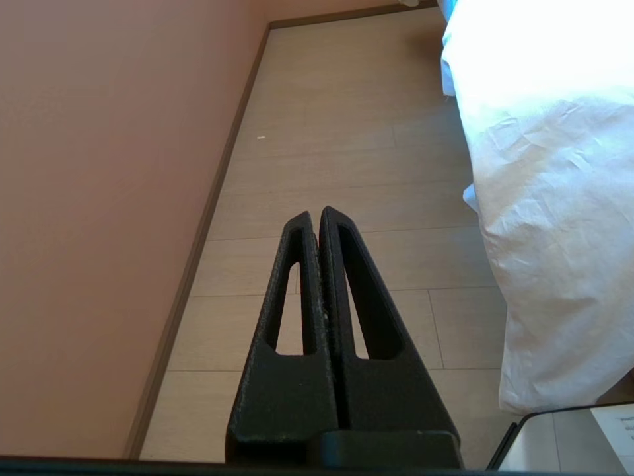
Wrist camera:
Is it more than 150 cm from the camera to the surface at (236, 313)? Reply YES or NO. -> NO
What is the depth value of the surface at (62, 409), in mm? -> approximately 540 mm
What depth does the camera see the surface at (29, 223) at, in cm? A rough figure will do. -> approximately 49 cm
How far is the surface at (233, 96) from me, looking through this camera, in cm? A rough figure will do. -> approximately 144 cm
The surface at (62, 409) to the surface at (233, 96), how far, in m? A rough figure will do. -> approximately 1.14 m
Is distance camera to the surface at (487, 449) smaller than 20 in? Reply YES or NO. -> NO
